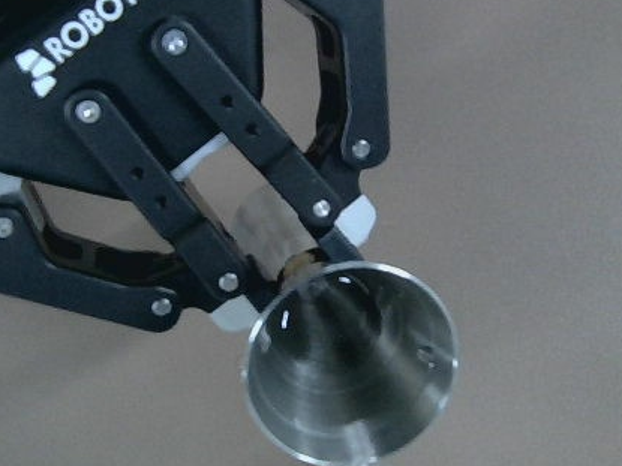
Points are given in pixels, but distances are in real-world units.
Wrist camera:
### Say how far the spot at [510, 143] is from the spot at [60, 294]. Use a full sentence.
The vector from the spot at [510, 143] to the spot at [60, 294] has a length of 0.235 metres.

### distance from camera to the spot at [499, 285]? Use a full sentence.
In this image, the depth of the spot at [499, 285] is roughly 0.327 metres.

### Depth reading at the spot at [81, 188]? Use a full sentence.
Measured from the camera, the spot at [81, 188] is 0.162 metres away.

